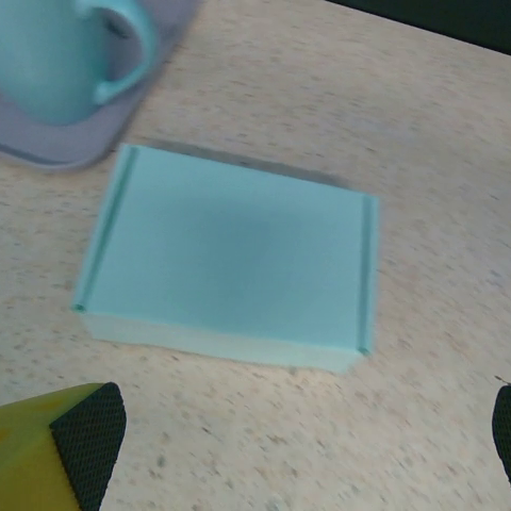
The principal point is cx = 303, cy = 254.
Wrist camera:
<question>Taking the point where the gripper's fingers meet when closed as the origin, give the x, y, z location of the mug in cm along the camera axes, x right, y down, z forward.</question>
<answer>(-13.5, -14.3, 12.7)</answer>
